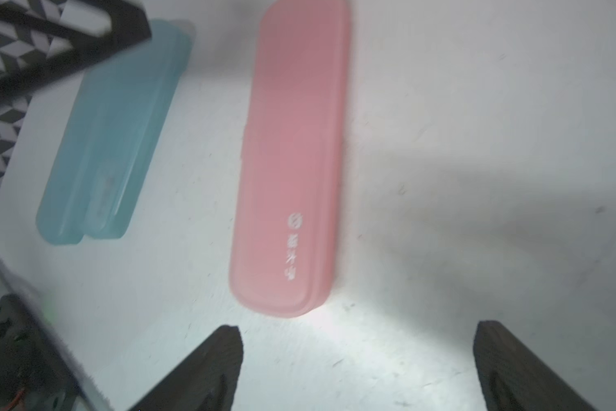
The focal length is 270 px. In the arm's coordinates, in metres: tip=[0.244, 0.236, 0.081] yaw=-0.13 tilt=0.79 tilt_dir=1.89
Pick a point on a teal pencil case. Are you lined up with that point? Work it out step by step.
Teal pencil case: at (126, 90)
Spot straight below the gripper: (393, 298)
Offset right in the image ≈ -0.275 m
Offset up in the image ≈ 0.172 m
Image right, in the arm's axes = (cos(yaw), sin(yaw)) = (cos(-0.13), sin(-0.13)) = (0.992, -0.130)
Image up, in the arm's axes = (-sin(yaw), cos(yaw)) = (0.130, 0.992)
Move = offset right · image right + offset up · image up = -0.275 · (0.992, -0.130) + 0.172 · (0.130, 0.992) = (-0.250, 0.206) m
Goal = tip + move = (0.244, 0.236) + (-0.250, 0.206) = (-0.006, 0.442) m
Distance to move = √((-0.250)² + 0.206²) = 0.324 m
Lined up (within 0.02 m)? 0.324 ≥ 0.02, so no
